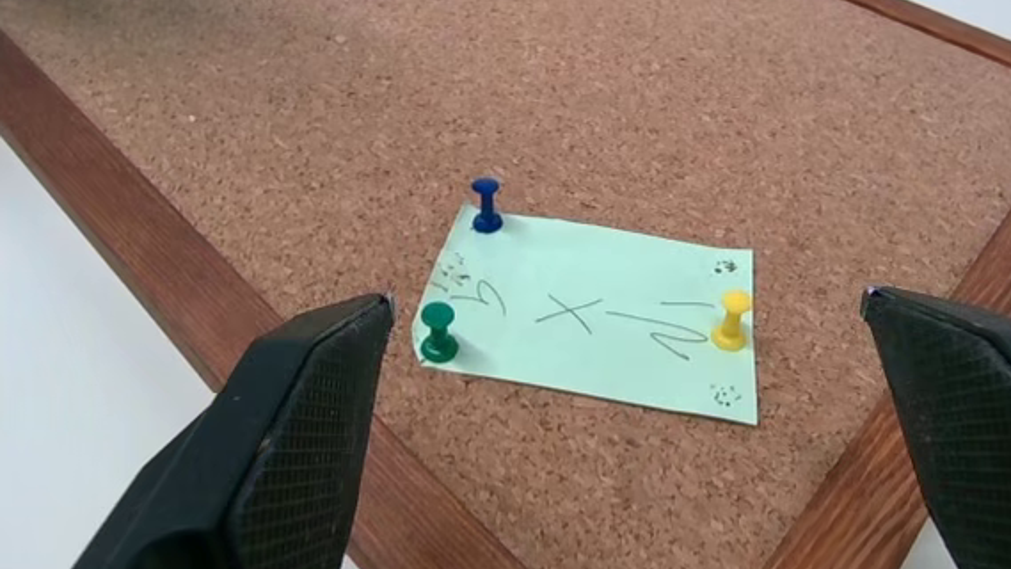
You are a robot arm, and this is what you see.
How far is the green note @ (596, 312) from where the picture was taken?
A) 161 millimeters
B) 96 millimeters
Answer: A) 161 millimeters
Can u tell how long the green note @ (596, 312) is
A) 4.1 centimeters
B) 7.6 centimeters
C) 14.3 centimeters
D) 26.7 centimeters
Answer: B) 7.6 centimeters
